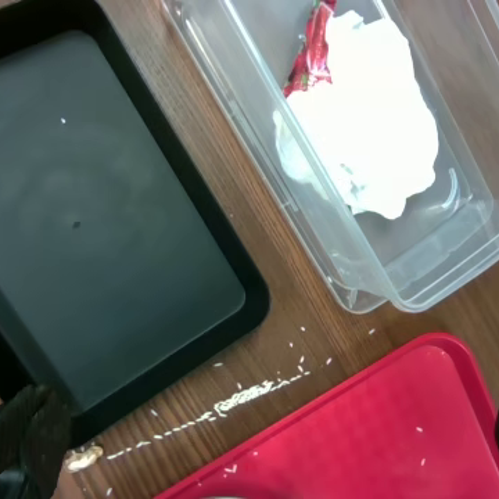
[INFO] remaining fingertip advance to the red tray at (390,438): 0.219 m.
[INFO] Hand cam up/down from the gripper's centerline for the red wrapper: Up.
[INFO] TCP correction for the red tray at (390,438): Right 0.098 m, down 0.259 m.
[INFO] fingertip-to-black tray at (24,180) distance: 0.304 m.
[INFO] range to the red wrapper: 0.361 m.
